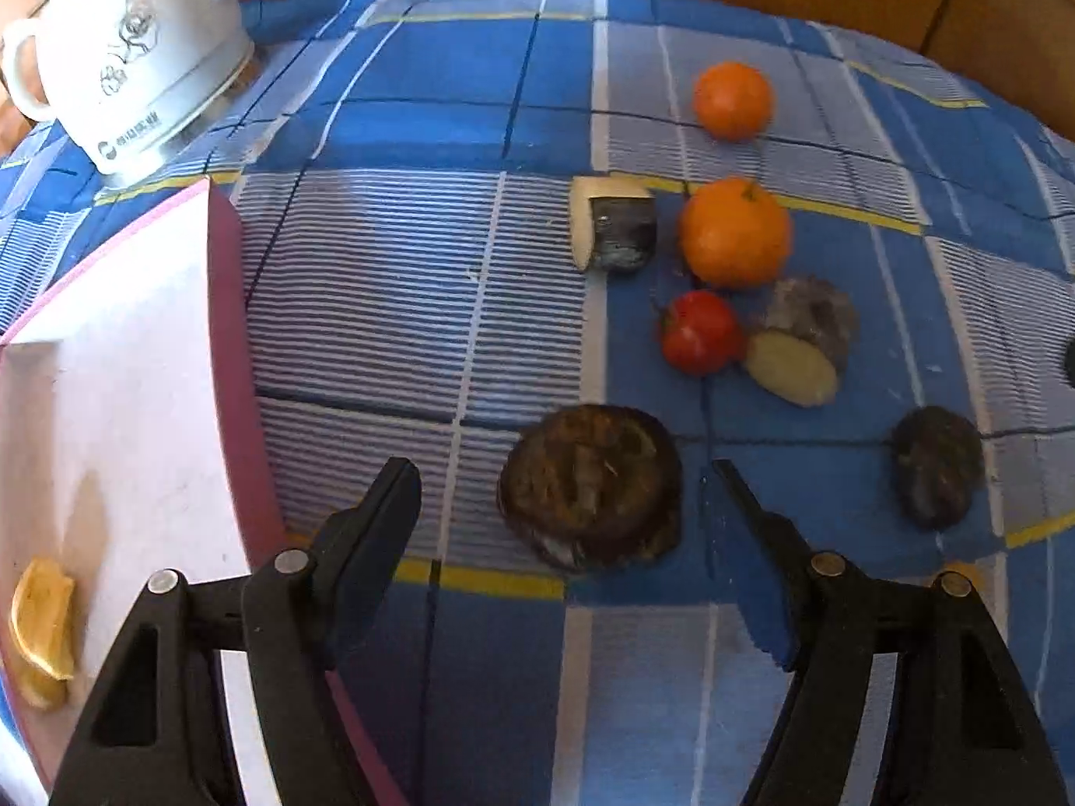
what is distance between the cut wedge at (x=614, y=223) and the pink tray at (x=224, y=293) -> about 135 millimetres
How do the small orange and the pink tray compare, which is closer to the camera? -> the pink tray
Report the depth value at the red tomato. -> about 136 millimetres
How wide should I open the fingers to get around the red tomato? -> about 25 millimetres
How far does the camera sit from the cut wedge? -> about 144 millimetres
